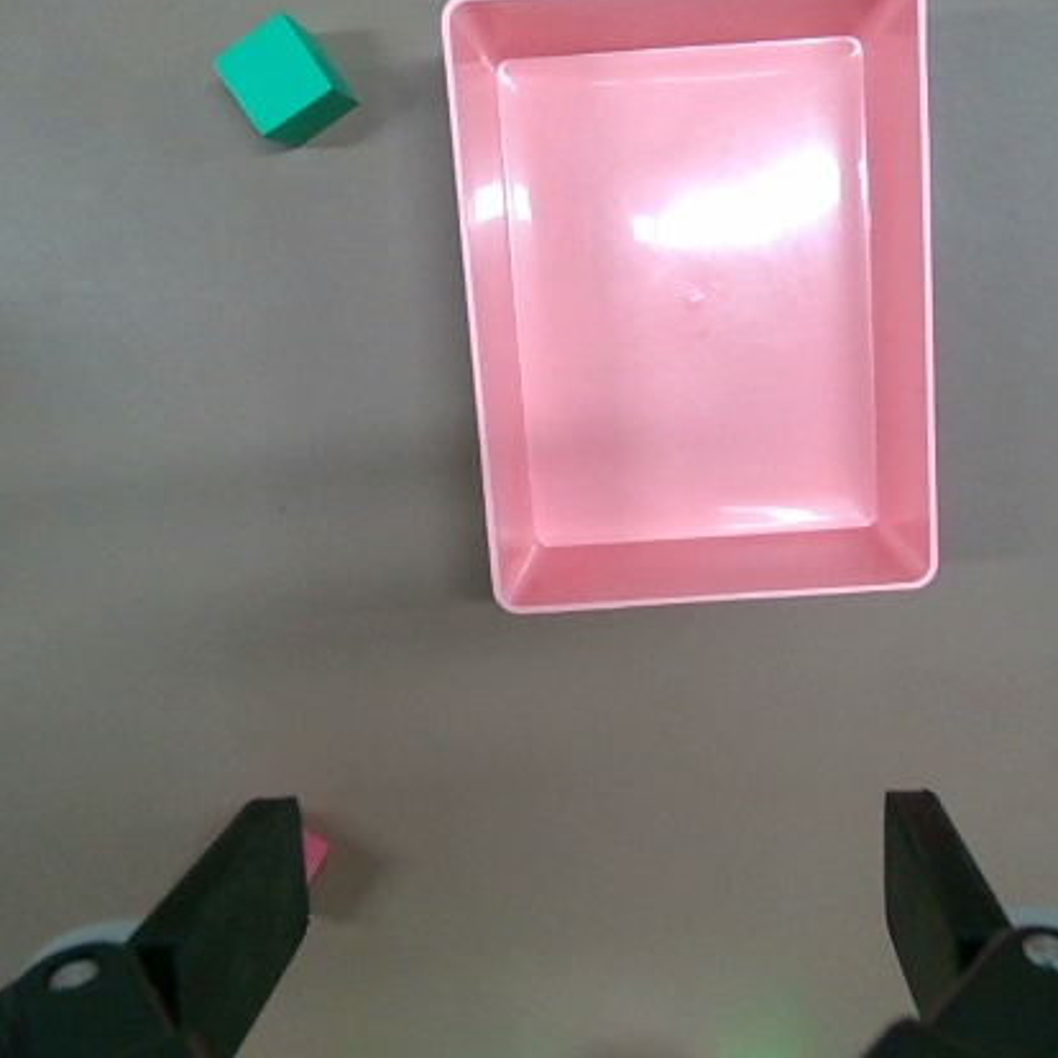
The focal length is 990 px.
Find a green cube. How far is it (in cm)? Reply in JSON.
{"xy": [282, 80], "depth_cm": 54.2}
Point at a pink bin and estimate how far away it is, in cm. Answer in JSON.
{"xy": [479, 284], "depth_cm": 52.3}
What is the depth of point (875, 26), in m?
0.55
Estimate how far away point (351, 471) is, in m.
0.63
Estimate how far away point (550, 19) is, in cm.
52.6
